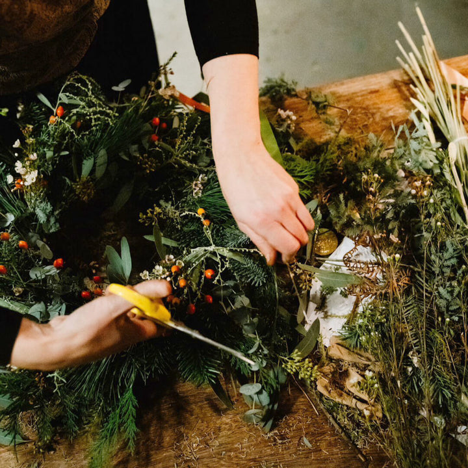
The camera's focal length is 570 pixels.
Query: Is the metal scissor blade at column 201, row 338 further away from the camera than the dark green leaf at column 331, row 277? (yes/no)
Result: No
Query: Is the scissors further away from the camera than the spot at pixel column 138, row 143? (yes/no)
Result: No
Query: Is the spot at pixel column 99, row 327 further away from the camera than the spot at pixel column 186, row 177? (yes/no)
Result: No
